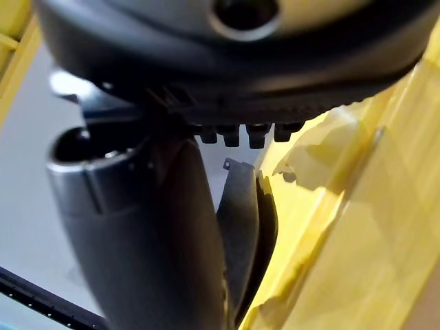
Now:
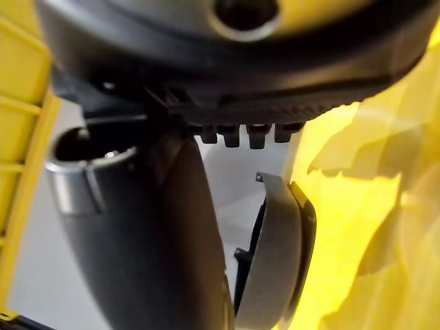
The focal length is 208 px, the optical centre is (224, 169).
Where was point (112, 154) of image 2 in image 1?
on the gripper
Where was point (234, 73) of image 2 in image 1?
on the gripper
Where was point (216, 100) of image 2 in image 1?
on the gripper
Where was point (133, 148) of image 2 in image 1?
on the gripper
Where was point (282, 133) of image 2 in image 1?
on the gripper
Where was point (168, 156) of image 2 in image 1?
on the gripper
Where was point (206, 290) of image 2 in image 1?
on the gripper
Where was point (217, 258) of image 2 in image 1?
on the gripper
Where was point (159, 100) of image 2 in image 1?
on the gripper
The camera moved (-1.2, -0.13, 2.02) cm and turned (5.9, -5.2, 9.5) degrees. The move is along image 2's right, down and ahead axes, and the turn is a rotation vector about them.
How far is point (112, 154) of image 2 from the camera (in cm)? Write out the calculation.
In image 1: it moves with the camera, so can't triangulate
Depth ≈ 5.3 cm
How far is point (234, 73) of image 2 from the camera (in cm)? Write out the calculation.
In image 1: it moves with the camera, so can't triangulate
Depth ≈ 5.4 cm
